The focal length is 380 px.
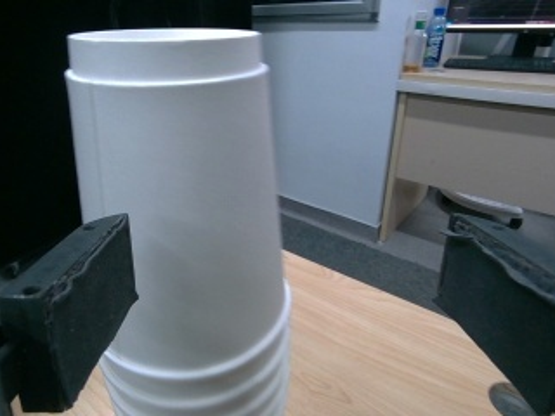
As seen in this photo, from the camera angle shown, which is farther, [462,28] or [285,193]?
[285,193]

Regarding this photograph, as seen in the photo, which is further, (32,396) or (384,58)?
(384,58)

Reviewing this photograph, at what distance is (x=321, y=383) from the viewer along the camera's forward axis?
1.364ft

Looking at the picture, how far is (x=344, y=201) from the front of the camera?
5.938ft

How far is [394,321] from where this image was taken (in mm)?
502

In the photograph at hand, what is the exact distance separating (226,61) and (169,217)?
55 mm

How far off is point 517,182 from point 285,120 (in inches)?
38.73

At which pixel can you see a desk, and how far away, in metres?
[512, 137], 1.300 metres

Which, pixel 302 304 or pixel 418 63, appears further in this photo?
pixel 418 63

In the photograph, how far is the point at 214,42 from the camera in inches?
4.51

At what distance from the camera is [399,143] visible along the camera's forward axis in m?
1.547

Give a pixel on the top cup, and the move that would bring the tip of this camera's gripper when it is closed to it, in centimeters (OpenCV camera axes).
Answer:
(177,215), offset (-3.6, -0.4, 1.4)

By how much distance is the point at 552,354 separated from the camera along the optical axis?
0.068 m

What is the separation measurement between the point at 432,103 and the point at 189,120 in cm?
146.5

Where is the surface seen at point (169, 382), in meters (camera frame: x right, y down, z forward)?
(-0.043, 0.068, 0.145)

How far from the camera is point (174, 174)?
0.122 meters

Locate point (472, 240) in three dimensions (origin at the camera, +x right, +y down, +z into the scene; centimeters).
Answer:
(4.3, 0.7, 8.6)

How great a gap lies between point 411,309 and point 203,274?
453mm

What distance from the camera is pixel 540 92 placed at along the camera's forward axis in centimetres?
119.5
